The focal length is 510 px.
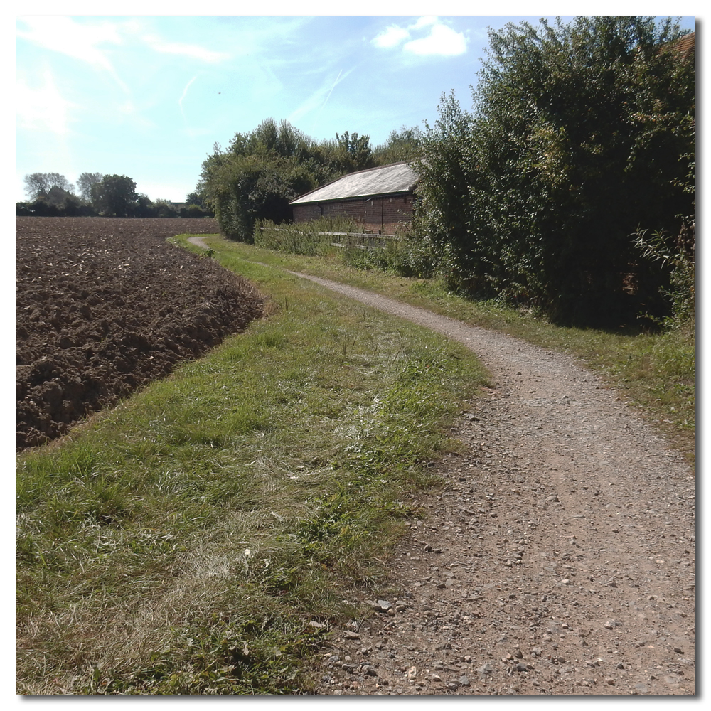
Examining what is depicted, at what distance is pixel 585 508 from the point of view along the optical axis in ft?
13.6

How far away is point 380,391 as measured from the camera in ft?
21.8

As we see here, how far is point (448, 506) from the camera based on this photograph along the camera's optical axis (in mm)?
4266

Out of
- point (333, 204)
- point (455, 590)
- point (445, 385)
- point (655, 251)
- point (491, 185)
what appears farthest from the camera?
point (333, 204)

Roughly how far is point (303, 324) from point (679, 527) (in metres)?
7.42

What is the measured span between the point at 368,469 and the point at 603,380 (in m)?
4.12

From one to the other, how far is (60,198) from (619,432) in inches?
279

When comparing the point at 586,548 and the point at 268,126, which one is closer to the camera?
the point at 586,548

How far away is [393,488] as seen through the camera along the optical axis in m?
4.42

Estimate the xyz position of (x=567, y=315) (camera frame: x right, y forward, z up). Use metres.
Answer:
(4.21, 10.23, 0.80)

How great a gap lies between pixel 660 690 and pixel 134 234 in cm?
2969

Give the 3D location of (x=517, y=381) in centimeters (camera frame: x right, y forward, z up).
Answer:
(231, 734, -37)

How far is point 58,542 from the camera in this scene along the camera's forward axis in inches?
136

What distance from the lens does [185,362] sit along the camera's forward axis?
8289mm

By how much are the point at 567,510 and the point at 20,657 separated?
12.2ft

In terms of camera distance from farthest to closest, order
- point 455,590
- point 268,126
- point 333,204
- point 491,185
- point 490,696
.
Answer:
point 268,126
point 333,204
point 491,185
point 455,590
point 490,696

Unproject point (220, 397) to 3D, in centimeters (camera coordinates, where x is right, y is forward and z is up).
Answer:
(-163, 621, -51)

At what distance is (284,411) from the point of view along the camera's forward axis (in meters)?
5.88

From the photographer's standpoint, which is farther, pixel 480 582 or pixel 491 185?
pixel 491 185

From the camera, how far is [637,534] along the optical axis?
3.72 m

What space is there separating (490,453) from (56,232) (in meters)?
19.0

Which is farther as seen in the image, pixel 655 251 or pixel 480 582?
pixel 655 251

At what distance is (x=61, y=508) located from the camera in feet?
12.4
